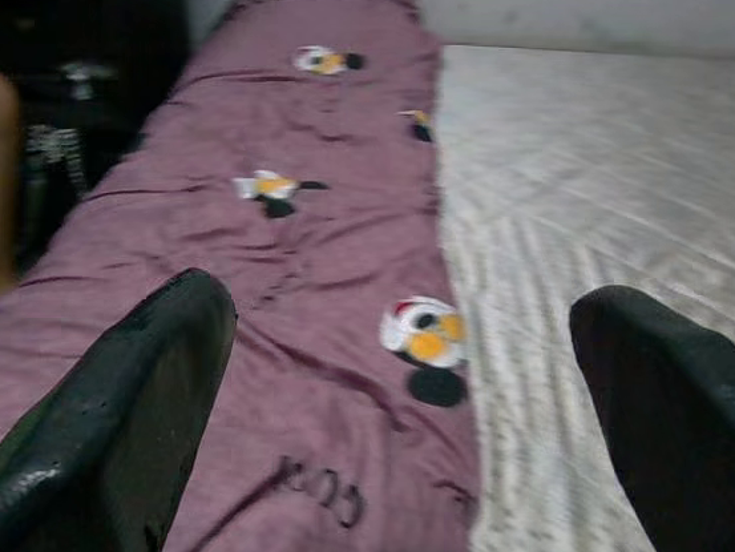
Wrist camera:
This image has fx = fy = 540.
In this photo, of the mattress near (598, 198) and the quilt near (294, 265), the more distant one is the mattress.
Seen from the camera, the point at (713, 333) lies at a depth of 8 cm.
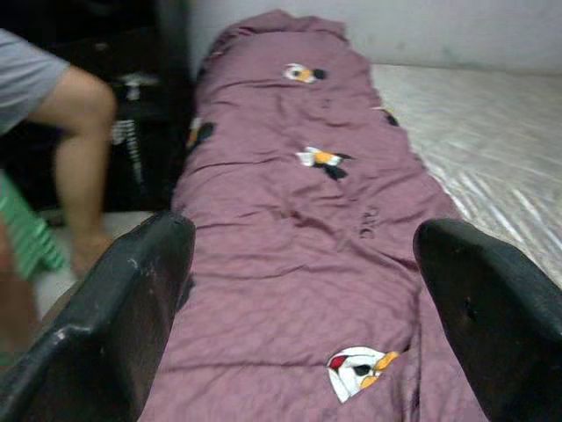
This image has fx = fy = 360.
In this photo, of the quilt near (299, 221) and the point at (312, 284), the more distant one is the quilt near (299, 221).
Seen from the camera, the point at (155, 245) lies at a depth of 8 cm.
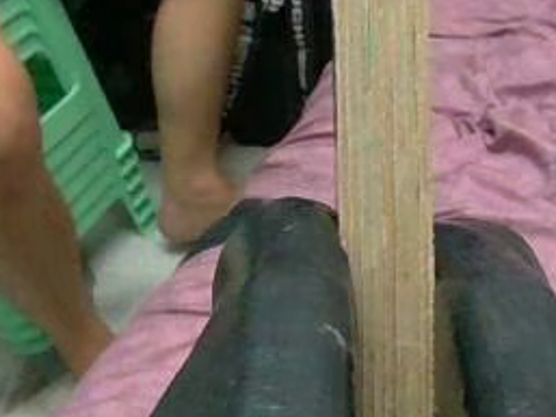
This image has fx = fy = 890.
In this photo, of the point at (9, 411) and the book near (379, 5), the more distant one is the point at (9, 411).
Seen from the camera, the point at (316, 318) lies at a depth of 7 cm.
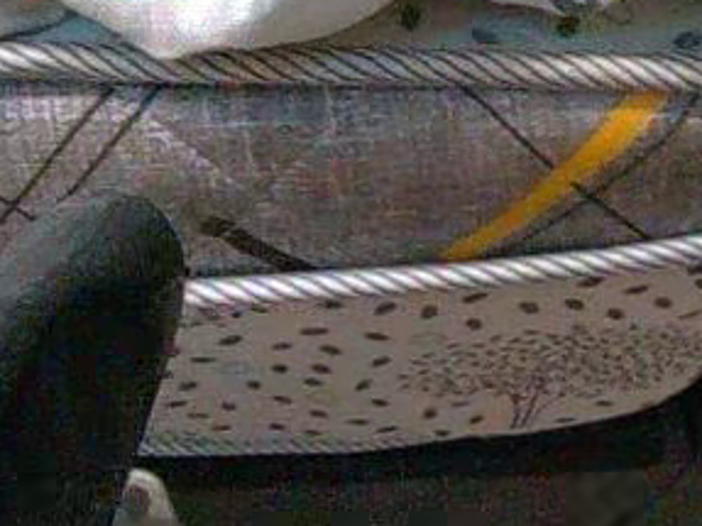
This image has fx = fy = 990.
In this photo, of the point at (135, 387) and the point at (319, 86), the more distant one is the point at (319, 86).
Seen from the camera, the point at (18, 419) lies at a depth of 7 cm.
